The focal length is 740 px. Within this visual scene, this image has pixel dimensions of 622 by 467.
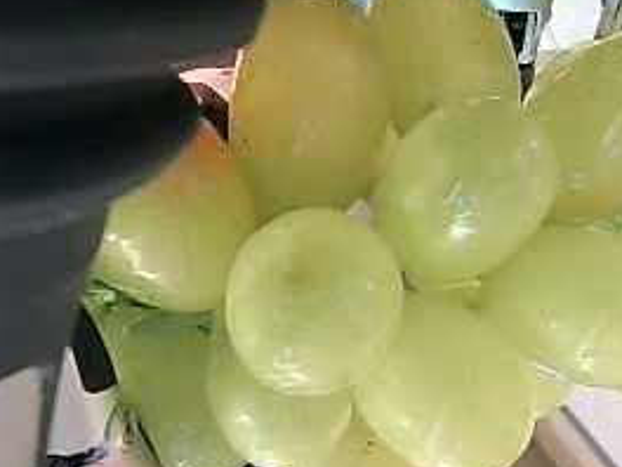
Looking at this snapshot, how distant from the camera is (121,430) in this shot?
0.129 metres

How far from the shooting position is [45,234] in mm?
63

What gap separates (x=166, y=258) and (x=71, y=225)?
0.044m

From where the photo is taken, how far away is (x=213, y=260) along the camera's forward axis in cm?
10.8

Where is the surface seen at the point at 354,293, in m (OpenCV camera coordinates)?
(0.005, 0.007, 0.088)

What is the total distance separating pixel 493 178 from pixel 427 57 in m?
0.024

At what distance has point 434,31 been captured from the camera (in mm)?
101

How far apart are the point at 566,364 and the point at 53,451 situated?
0.078 meters

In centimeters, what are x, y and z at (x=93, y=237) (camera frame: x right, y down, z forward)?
(-1.8, 0.1, 7.0)

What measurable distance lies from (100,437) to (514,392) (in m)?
0.068

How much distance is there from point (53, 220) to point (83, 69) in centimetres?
1.2

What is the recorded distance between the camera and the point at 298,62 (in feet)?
0.333

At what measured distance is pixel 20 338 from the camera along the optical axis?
2.85 inches

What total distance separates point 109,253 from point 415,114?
4.6 centimetres

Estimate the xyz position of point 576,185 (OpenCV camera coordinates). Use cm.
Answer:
(3.5, -0.6, 9.4)

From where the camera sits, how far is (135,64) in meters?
0.061

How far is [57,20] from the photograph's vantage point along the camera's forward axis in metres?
0.055

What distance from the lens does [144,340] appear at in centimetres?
13.1
